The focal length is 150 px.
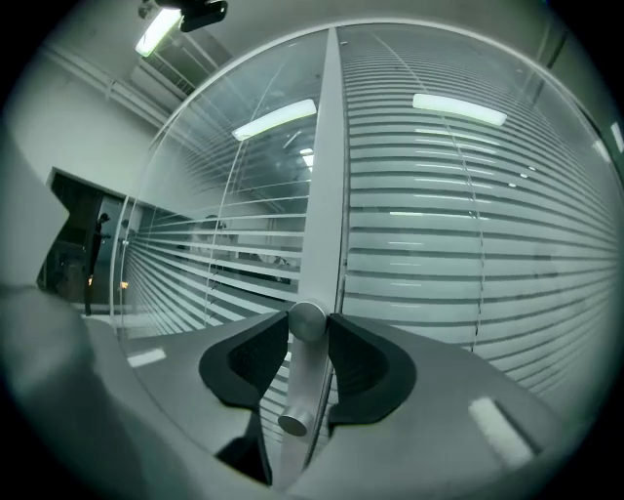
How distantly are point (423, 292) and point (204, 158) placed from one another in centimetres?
48.4

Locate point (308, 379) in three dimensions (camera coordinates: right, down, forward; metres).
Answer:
(-0.003, 0.130, 0.114)

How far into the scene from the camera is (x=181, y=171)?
326mm

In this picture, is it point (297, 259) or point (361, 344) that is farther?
point (297, 259)

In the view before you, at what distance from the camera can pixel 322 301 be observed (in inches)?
4.77

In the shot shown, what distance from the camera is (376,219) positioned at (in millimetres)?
143

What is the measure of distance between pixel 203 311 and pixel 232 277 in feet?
0.30

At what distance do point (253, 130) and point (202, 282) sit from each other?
0.982ft

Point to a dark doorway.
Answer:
[78,234]

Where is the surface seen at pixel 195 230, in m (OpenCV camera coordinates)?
(-0.221, -0.028, 0.236)

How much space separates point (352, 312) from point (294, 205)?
0.14 metres

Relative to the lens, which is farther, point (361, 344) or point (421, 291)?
point (421, 291)

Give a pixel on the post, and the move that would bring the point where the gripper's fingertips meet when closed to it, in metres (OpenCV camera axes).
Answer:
[323,176], offset (0.018, -0.118, 0.023)

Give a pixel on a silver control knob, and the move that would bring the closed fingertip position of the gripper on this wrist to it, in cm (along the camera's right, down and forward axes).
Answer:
(308,320), offset (0.4, 0.8, 0.5)

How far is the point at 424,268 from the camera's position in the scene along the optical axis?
119 mm

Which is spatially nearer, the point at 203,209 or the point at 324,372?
the point at 324,372

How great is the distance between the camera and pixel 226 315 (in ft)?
0.58

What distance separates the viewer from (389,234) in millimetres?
136

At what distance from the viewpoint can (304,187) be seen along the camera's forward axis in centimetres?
17.3

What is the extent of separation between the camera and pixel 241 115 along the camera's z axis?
273mm

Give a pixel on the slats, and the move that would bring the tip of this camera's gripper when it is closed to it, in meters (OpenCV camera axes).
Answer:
(214, 264), offset (-0.144, -0.024, 0.096)
